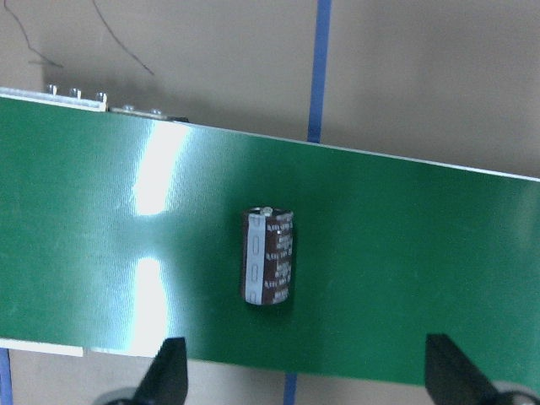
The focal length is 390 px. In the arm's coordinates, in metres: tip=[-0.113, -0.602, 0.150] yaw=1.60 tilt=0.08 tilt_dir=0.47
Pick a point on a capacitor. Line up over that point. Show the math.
Capacitor: pixel (267, 263)
Going straight down, the gripper lands at: (288, 276)
Offset right in the image ≈ -0.013 m
Offset up in the image ≈ 0.010 m
Image right, in the arm's axes = (cos(yaw), sin(yaw)) = (cos(1.60), sin(1.60)) = (-0.029, 1.000)
Image up, in the arm's axes = (-sin(yaw), cos(yaw)) = (-1.000, -0.029)
Move = offset right × image right + offset up × image up = -0.013 × (-0.029, 1.000) + 0.010 × (-1.000, -0.029) = (-0.010, -0.013) m
Goal = tip + move = (-0.113, -0.602) + (-0.010, -0.013) = (-0.123, -0.615) m
Distance to move = √((-0.010)² + (-0.013)²) = 0.016 m
Lined up before moving (within 0.02 m)? 0.016 < 0.02, so yes
